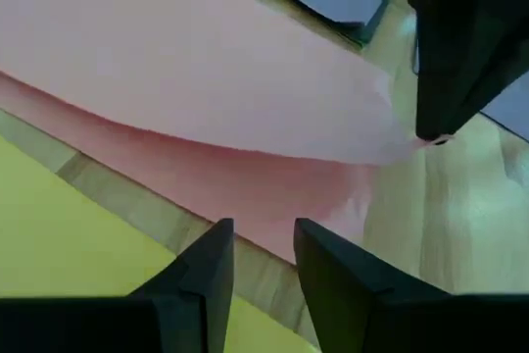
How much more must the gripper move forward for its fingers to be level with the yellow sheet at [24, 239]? 2.9 centimeters
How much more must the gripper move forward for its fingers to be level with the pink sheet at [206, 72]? 15.6 centimeters
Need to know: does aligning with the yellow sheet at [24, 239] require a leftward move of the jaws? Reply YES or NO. YES
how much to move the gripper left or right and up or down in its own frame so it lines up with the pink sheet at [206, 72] 3.7 centimeters left, 5.0 centimeters up
